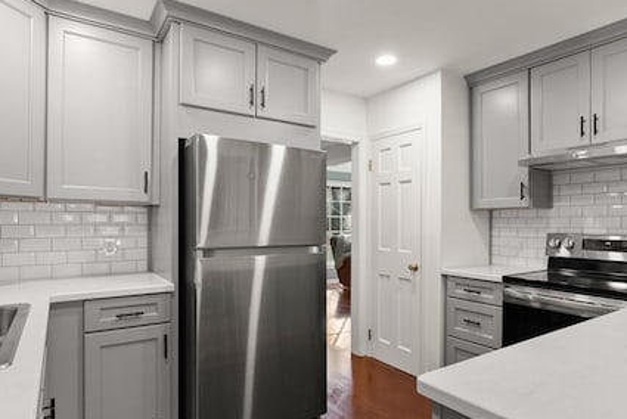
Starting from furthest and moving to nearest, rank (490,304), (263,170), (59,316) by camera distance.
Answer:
1. (490,304)
2. (263,170)
3. (59,316)

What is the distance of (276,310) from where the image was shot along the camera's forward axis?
7.86 feet

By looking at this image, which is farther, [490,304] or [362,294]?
[362,294]

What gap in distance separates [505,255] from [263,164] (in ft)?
7.31

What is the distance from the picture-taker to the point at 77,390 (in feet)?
6.73

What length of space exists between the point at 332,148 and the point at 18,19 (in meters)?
4.52

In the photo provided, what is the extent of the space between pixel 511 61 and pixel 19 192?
10.5 feet

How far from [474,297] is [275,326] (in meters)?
1.47

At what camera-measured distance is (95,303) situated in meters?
2.08

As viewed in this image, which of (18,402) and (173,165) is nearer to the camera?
(18,402)

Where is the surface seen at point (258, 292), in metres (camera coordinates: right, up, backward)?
(-0.30, -0.46, -2.33)

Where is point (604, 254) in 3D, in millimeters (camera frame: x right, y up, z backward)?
(1919, -299, -2782)

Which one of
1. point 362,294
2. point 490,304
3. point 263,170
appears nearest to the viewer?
point 263,170

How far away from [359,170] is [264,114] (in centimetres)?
146

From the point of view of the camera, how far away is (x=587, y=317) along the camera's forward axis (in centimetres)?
233

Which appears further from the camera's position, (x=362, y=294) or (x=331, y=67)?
(x=362, y=294)

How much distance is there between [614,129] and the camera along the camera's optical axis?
2.59 meters

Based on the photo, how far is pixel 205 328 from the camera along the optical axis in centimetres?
217

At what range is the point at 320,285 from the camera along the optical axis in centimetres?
258

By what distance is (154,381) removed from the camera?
224 centimetres

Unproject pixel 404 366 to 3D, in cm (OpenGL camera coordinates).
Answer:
(75, -129, -345)

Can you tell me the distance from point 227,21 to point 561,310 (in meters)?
2.55

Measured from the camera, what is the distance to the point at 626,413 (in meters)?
0.71
